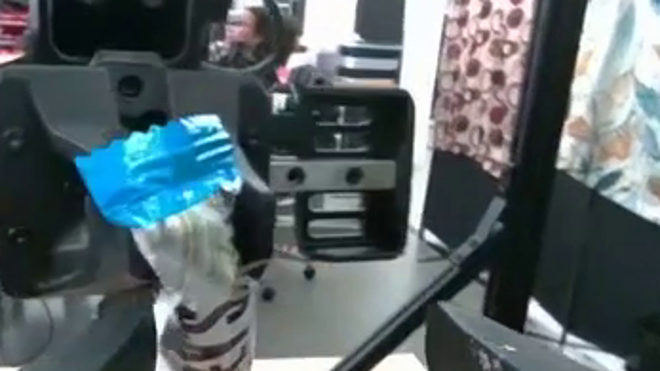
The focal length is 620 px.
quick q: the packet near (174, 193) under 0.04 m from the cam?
nope
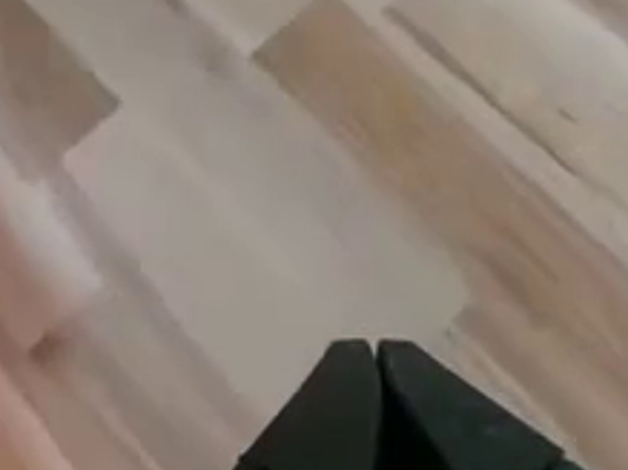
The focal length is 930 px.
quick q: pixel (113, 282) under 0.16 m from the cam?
nope
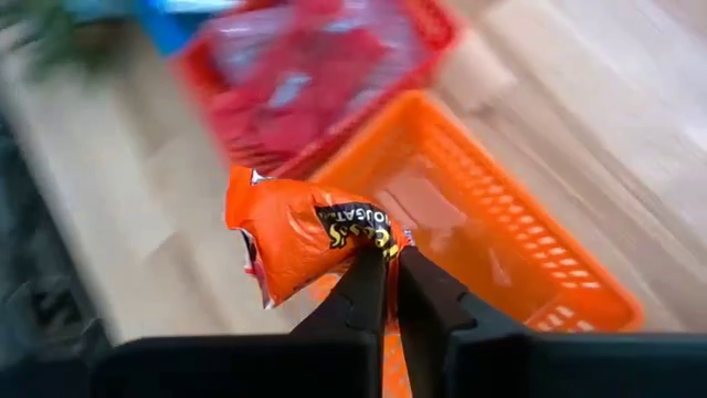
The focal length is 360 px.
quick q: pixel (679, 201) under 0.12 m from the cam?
nope
